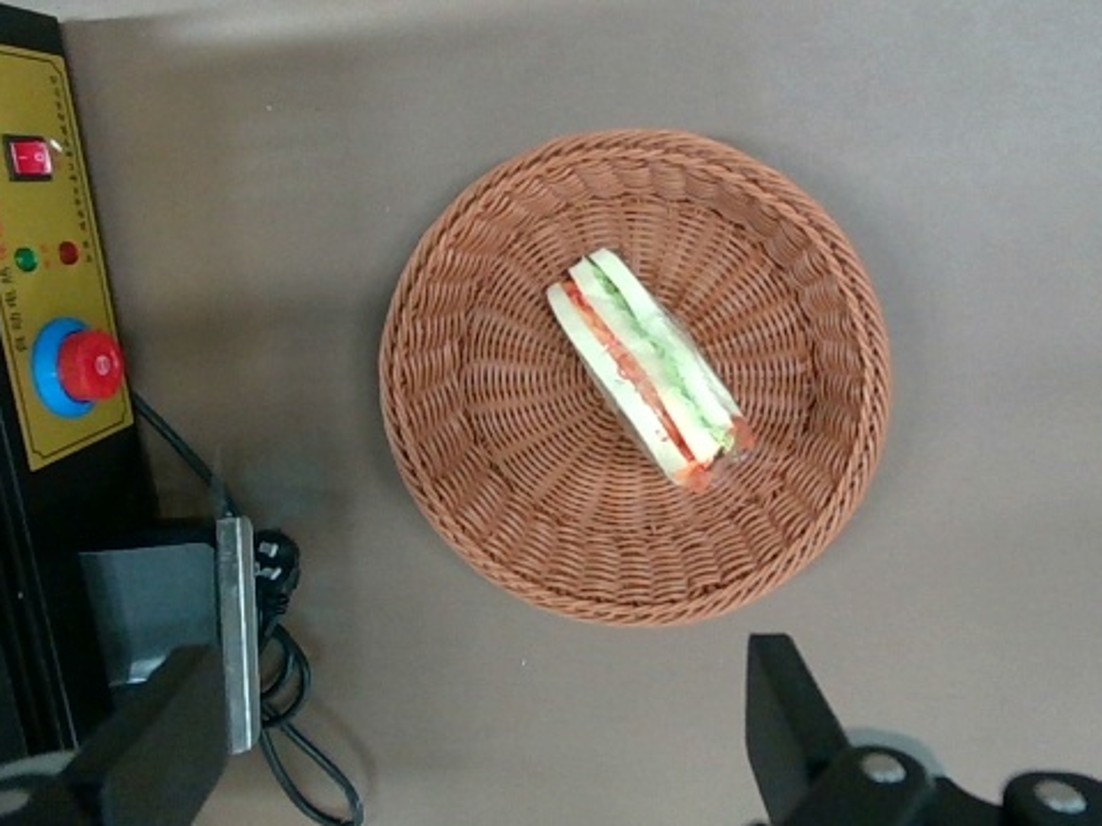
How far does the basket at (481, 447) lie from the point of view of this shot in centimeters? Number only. 57.0
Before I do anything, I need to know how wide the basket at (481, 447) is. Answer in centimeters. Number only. 29.2
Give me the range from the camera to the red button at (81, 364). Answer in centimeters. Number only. 51.7
